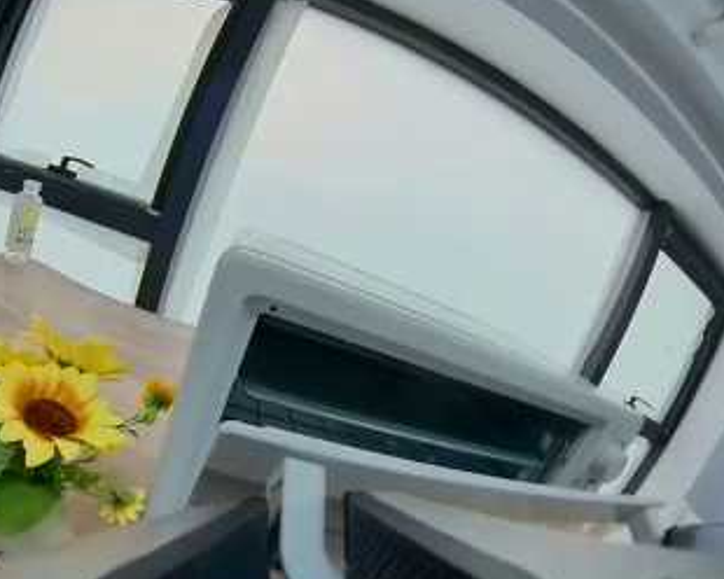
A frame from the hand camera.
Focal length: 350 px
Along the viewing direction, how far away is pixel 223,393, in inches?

7.2 in

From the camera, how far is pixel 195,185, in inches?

35.6 in

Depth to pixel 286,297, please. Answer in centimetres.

17.6 cm

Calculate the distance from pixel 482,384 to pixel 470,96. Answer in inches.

45.4 in

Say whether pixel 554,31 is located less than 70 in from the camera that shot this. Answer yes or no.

Yes

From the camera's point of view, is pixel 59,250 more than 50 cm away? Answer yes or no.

Yes

